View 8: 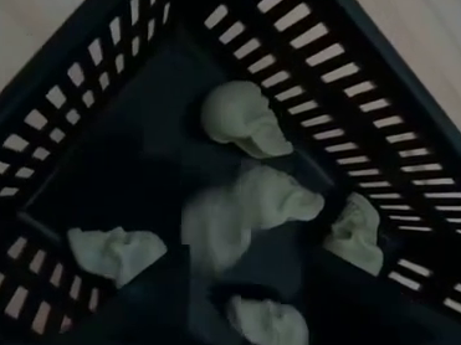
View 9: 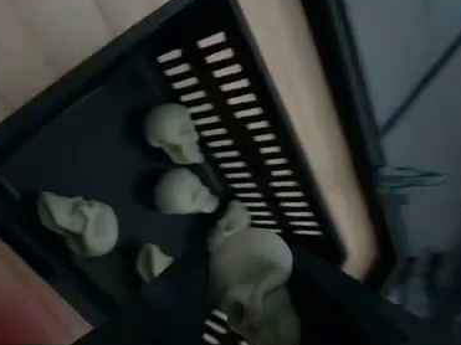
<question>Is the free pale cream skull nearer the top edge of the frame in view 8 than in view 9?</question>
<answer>yes</answer>
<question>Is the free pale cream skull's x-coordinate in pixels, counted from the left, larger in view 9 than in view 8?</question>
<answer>no</answer>
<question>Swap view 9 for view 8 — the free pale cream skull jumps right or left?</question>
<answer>right</answer>
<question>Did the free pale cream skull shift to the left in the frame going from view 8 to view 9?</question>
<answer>yes</answer>
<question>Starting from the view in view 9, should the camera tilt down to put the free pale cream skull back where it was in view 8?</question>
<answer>yes</answer>
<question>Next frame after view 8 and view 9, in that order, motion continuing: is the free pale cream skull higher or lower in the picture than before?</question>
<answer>lower</answer>
